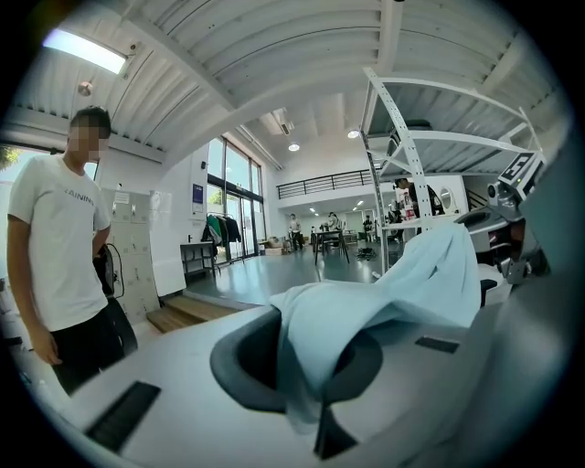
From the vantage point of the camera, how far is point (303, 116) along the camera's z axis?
4640 millimetres

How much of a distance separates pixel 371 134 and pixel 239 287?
2.554 meters

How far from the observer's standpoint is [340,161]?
19.248ft

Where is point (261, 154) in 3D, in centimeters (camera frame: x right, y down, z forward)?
(-137.3, -361.1, 595.4)

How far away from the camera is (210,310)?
145.7 cm

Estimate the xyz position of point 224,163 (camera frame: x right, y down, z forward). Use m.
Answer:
(-2.235, -2.291, 4.096)

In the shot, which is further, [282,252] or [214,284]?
[282,252]

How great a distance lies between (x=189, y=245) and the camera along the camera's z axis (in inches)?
93.39

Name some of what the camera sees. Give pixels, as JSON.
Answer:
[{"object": "cloth", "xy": [385, 293]}]

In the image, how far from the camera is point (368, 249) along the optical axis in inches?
129.03

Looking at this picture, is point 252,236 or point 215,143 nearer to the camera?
point 215,143

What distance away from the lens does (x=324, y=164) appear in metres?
6.060

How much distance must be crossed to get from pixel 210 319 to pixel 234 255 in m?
3.211

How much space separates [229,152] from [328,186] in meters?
4.372

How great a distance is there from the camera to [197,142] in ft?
5.601

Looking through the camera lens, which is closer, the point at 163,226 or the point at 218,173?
the point at 163,226

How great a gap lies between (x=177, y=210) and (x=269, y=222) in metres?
4.045

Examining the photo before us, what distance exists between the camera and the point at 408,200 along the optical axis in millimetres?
837
